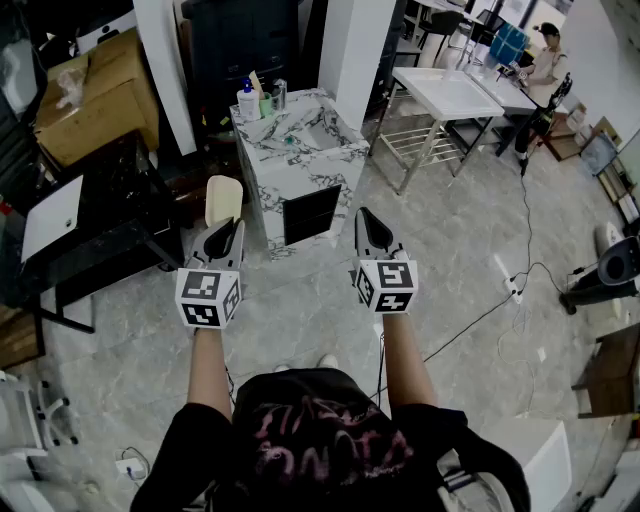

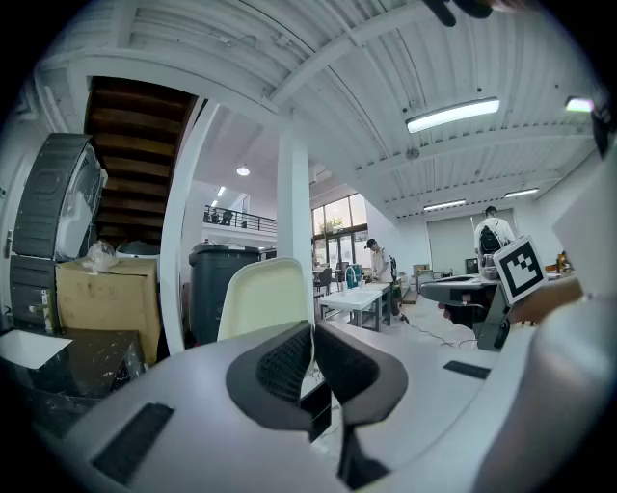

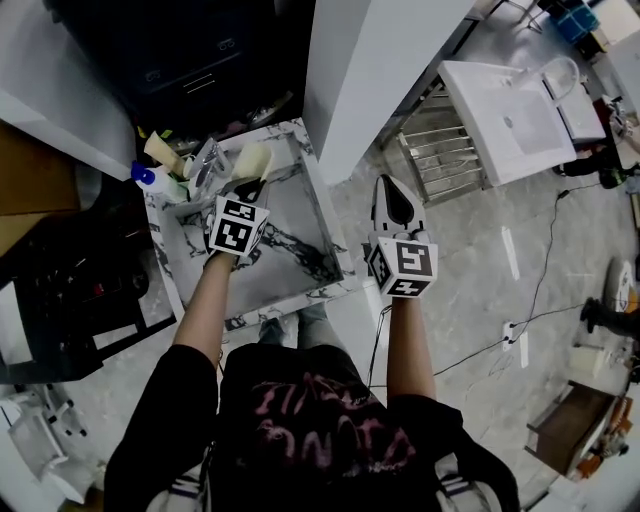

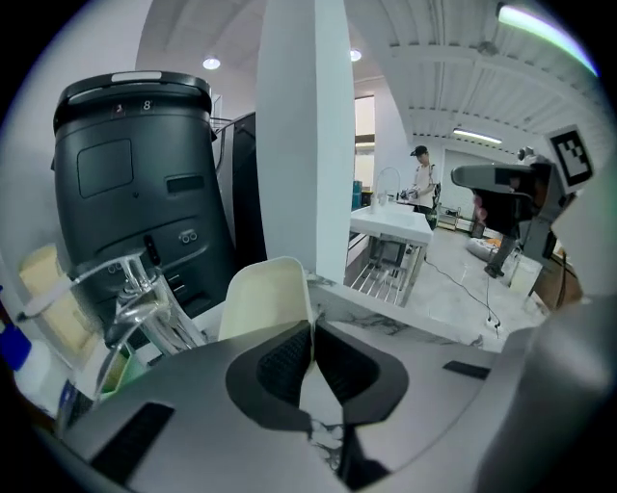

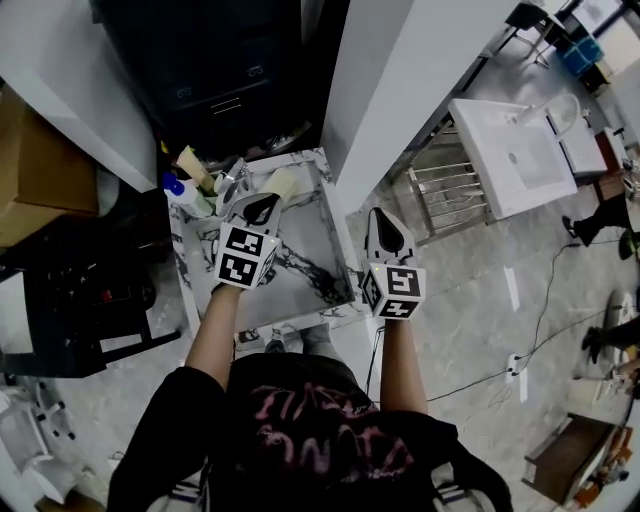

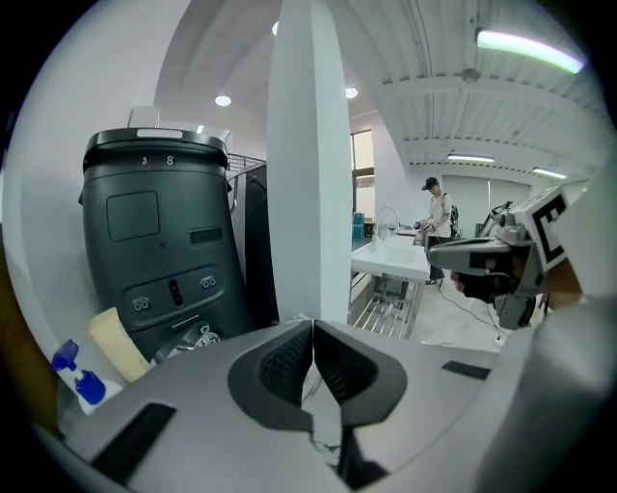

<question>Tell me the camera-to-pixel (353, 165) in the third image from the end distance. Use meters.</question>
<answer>0.43</answer>
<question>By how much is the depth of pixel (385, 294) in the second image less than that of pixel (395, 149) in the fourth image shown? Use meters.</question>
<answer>1.26</answer>
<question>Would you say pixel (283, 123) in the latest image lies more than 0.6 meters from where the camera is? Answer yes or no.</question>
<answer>no</answer>
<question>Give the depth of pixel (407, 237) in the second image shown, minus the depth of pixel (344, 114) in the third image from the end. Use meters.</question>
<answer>4.43</answer>
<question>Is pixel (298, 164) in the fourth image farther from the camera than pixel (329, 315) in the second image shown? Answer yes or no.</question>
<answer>no</answer>
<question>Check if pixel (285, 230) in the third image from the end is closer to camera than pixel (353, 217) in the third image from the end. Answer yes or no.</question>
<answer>yes</answer>
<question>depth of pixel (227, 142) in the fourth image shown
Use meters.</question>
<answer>0.61</answer>
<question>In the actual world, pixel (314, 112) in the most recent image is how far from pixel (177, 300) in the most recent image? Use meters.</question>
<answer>0.69</answer>
